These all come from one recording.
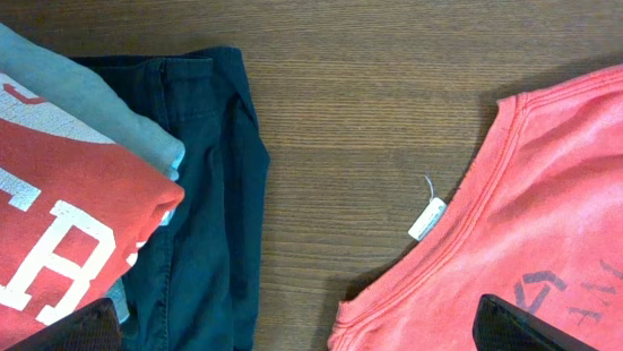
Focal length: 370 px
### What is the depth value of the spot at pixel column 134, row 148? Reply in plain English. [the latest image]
20.7 centimeters, roughly.

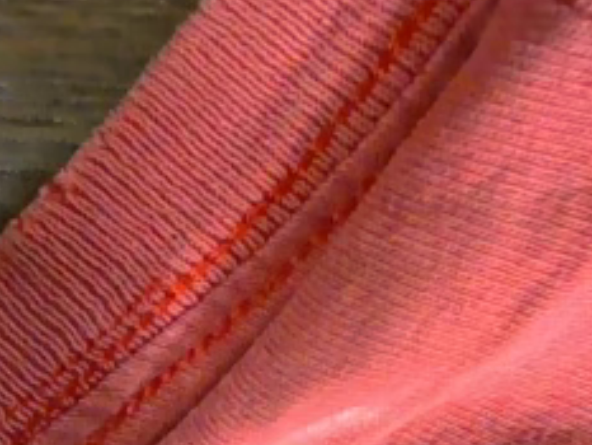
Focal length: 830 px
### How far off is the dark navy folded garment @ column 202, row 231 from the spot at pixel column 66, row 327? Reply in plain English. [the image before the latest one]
That's roughly 16.2 centimeters.

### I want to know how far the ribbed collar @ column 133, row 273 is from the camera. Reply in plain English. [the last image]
About 8.1 centimeters.

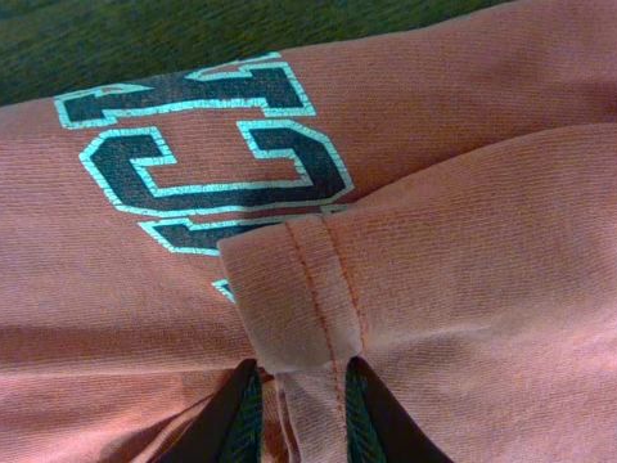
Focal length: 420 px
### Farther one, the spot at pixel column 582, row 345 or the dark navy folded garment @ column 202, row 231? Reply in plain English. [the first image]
Probably the dark navy folded garment @ column 202, row 231.

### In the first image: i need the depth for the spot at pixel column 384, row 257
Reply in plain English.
26.3 centimeters from the camera.

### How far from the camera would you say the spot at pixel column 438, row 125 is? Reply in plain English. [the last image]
9.1 centimeters, roughly.

